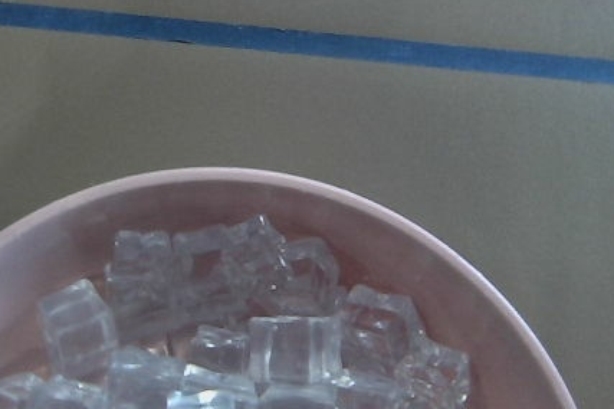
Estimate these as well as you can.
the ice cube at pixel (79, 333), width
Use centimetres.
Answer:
2.4 cm
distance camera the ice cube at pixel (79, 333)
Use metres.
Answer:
0.225 m
